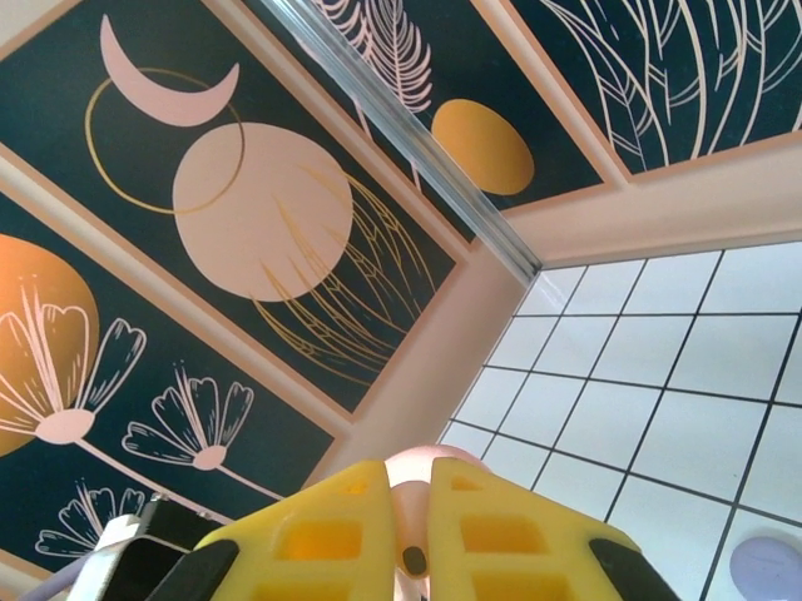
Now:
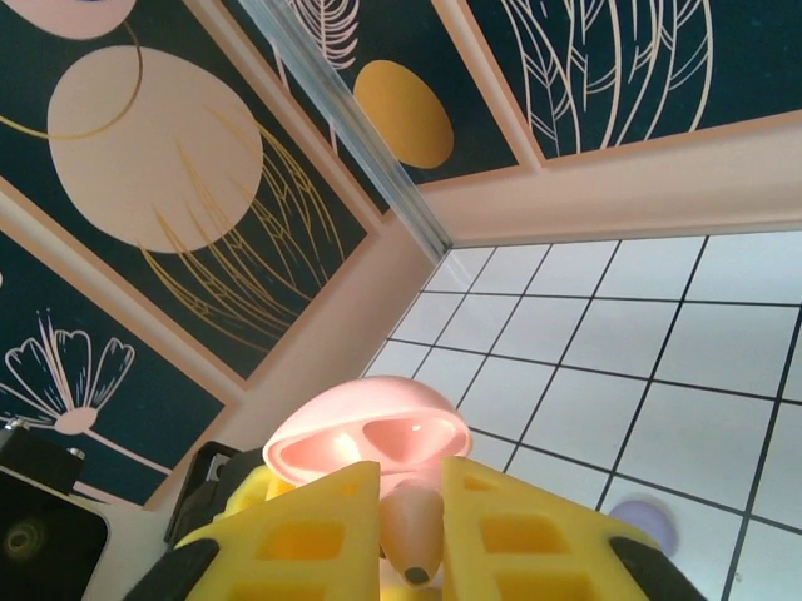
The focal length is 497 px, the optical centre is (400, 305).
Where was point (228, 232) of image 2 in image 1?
[326, 276]
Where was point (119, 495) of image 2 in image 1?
hidden
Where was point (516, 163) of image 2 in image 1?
[601, 181]
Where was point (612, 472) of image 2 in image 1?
[734, 504]
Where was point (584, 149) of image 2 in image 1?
[673, 161]
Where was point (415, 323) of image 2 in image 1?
[510, 349]
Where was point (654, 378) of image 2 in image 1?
[775, 400]
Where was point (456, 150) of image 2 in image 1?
[537, 175]
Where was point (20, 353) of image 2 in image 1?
[163, 401]
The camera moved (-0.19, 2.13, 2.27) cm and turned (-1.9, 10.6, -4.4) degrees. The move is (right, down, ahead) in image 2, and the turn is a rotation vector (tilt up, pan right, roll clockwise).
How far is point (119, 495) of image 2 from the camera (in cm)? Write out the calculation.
Same point in image 1: hidden, so can't triangulate
Depth by eye ≈ 60.9 cm
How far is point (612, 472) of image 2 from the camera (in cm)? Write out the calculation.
Same point in image 1: (734, 504)
Lens distortion: small
Without the rotation = (734, 504) rotated by (1.9, -10.6, 4.4) degrees = (598, 487)
Parallax in y = 487 - 472 = 15 px
Pixels from centre = 487 - 305 = 182 px
Depth = (focal length · move down - pixels from centre · move ahead) / parallax = (497 · 2.13 - 182 · 2.27) / 15 = (1058.61 - 413.14) / 15 = 645.47 / 15 = 43.0 cm
